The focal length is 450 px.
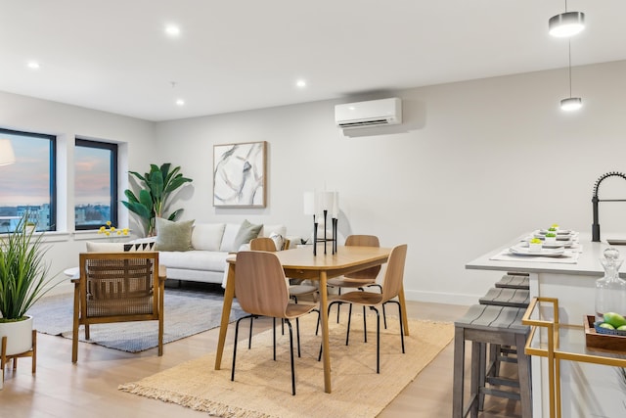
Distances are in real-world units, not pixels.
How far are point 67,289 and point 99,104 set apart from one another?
2.51m

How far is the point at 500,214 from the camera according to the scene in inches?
192

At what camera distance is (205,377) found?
2818 millimetres

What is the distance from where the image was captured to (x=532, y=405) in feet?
5.99

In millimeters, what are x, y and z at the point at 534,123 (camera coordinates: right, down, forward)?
(2335, -897, 4723)

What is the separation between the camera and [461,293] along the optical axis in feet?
16.6

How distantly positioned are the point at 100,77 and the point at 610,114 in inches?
207

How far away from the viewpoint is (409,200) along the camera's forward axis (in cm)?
532

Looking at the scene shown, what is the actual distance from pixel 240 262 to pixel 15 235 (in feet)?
4.89

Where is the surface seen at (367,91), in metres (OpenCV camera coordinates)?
(0.66, -1.43, 5.46)

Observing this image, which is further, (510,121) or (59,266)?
(59,266)

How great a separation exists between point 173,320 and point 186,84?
8.62ft

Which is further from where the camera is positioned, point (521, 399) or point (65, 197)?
point (65, 197)

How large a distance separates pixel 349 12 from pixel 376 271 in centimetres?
212

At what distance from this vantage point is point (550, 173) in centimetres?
466

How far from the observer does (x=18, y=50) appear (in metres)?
4.00

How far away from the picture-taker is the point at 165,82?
5.04m

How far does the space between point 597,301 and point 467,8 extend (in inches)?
95.2

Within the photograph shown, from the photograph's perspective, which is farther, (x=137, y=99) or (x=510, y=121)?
(x=137, y=99)

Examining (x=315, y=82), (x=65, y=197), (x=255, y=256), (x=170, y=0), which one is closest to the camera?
(x=255, y=256)

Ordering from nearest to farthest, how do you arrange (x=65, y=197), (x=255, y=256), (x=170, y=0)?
(x=255, y=256) < (x=170, y=0) < (x=65, y=197)

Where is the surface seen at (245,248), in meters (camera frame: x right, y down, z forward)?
(-0.74, 0.43, 4.90)

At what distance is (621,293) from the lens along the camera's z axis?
4.72 feet
